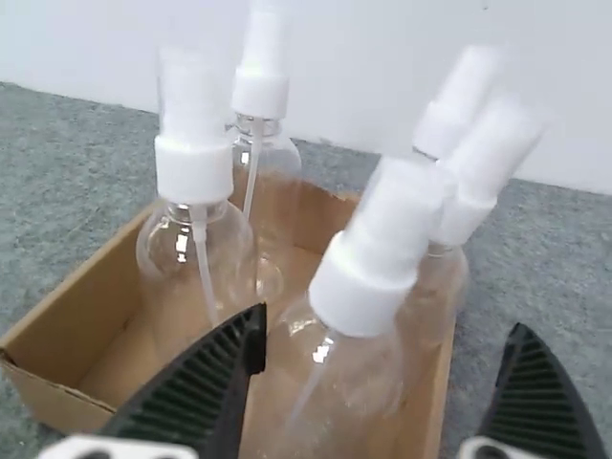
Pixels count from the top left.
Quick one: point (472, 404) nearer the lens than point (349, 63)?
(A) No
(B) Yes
(B)
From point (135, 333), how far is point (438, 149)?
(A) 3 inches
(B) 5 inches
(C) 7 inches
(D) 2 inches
(C)
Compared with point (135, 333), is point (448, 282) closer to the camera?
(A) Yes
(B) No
(A)
